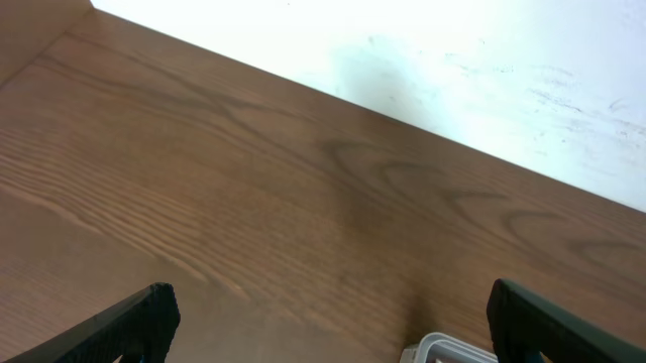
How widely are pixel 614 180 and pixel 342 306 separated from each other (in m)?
0.448

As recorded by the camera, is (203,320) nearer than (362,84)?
Yes

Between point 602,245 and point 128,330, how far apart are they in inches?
24.46

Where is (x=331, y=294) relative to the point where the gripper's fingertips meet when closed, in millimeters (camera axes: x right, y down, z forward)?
(9, 113, 331)

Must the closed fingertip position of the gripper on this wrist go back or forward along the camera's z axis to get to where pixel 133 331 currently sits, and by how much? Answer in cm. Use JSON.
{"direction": "back", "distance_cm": 2.0}

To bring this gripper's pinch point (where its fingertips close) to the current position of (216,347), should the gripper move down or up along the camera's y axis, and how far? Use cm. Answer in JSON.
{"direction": "down", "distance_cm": 16.4}

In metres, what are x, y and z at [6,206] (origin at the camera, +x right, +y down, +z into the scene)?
(-0.434, 0.033, 0.442)

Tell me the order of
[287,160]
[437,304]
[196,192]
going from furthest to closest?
[287,160], [196,192], [437,304]

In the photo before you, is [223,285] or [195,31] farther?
[195,31]

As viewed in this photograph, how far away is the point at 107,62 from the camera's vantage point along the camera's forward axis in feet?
1.850

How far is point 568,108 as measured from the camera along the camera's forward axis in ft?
1.367

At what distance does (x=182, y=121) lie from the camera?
52.3 cm

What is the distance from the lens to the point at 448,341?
31.9cm

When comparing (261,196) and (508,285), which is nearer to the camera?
(508,285)

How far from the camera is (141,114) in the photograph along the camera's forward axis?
0.524 metres

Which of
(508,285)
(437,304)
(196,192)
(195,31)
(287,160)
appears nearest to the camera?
(508,285)

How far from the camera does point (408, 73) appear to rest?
468 mm

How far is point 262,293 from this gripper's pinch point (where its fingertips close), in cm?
35.2

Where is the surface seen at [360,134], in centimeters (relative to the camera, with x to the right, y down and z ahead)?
(5.9, -7.8, 53.9)

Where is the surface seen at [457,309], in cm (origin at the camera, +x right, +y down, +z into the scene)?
(17.5, 16.8, 43.0)

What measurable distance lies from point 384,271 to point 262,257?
165 millimetres

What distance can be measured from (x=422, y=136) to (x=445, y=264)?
21.2 cm

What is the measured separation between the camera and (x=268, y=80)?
1.885ft

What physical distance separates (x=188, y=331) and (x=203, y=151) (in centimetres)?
25.3

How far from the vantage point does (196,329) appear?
15.58 inches

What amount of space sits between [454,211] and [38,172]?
0.610 metres

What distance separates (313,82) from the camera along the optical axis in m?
0.561
